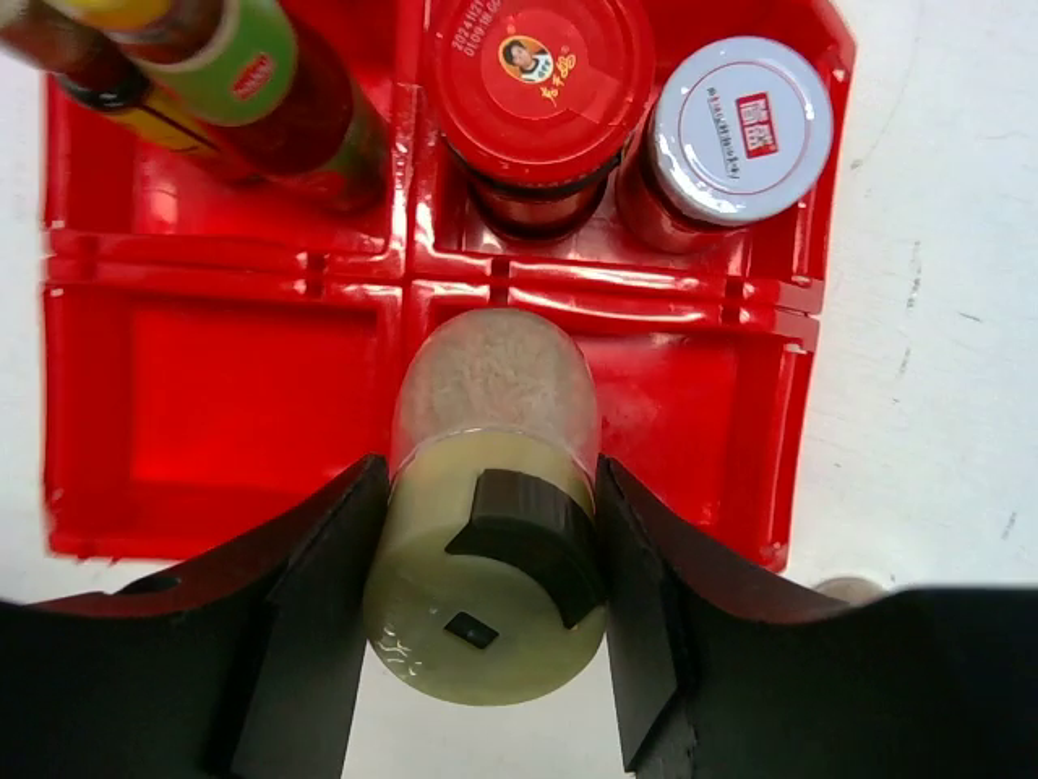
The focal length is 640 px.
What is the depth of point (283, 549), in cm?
8.9
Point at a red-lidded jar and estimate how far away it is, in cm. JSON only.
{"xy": [542, 81], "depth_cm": 17.6}
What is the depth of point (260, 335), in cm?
31.7
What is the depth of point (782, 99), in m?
0.213
